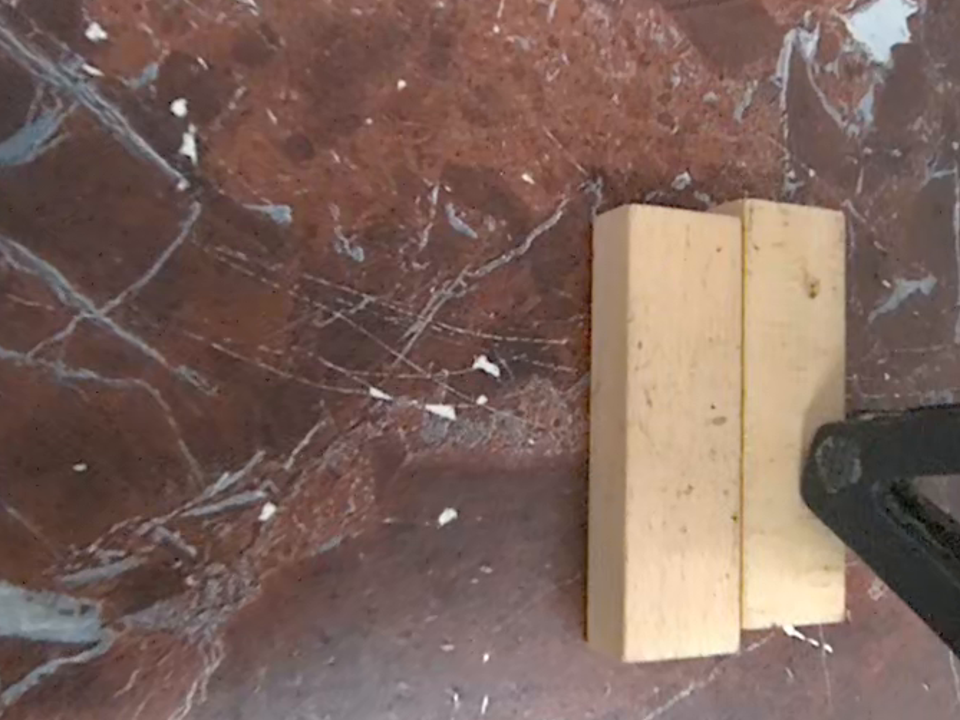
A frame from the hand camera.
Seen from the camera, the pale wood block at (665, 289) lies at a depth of 7 in.
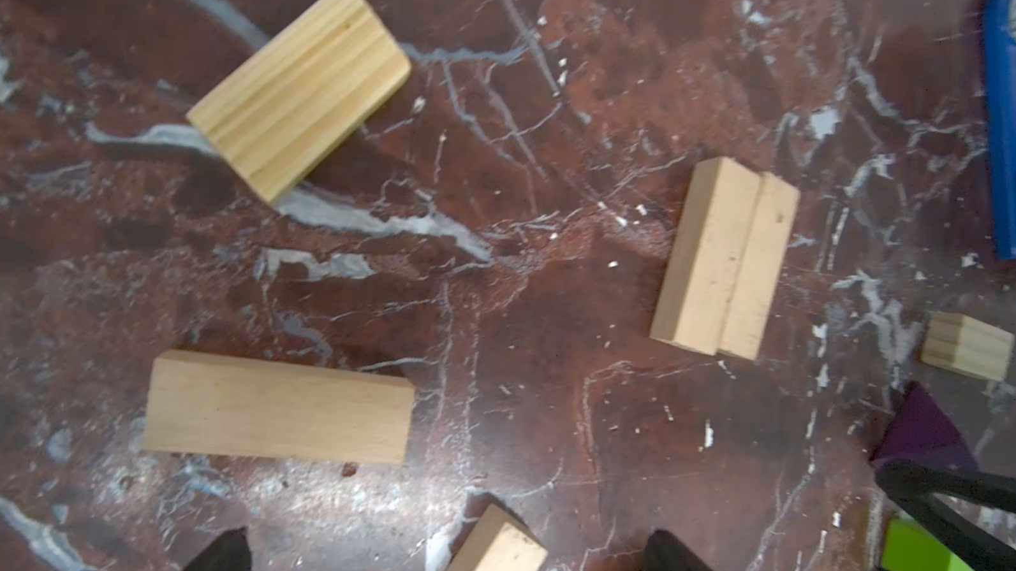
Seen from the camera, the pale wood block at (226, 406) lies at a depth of 5 in.
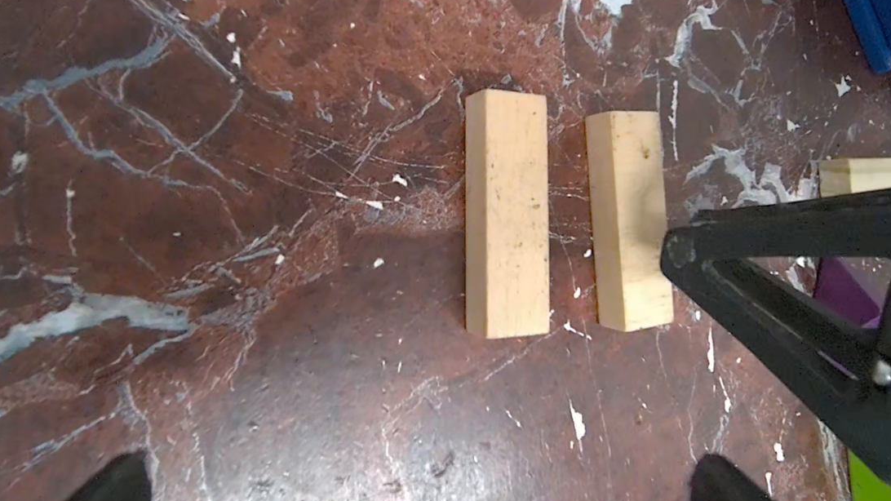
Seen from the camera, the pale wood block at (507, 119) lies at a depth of 7 in.
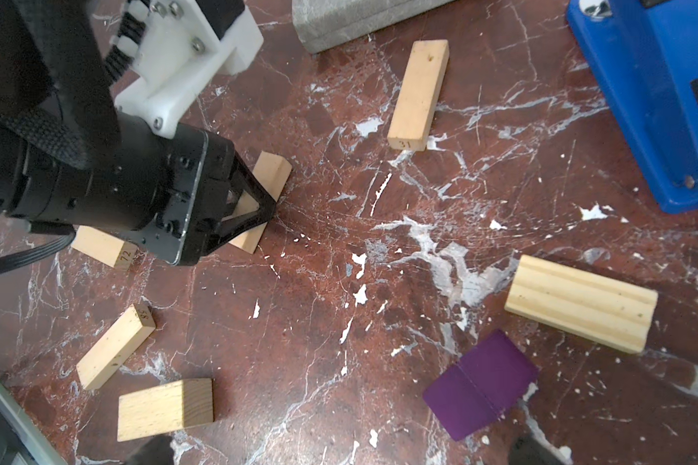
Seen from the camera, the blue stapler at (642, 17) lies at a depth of 7 in.
